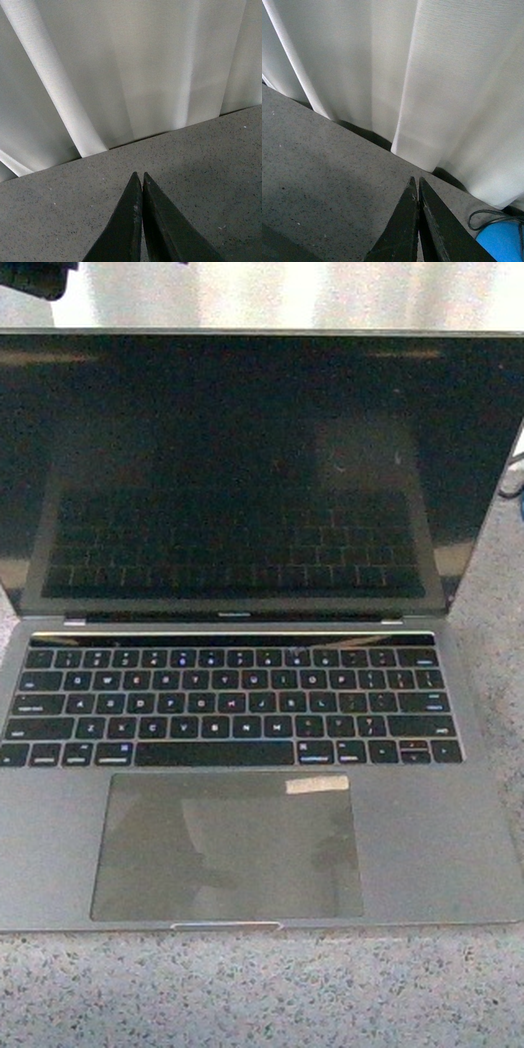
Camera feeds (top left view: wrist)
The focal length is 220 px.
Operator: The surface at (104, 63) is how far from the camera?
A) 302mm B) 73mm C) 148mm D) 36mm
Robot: A)
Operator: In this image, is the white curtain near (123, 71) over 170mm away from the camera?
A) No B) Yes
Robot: B)
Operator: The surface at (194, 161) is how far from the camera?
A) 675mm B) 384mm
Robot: B)
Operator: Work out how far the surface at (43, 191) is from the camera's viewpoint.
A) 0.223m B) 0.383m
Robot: B)
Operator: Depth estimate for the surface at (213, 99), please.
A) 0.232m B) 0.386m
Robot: B)
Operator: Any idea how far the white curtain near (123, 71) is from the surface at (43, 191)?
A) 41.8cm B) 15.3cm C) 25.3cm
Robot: C)
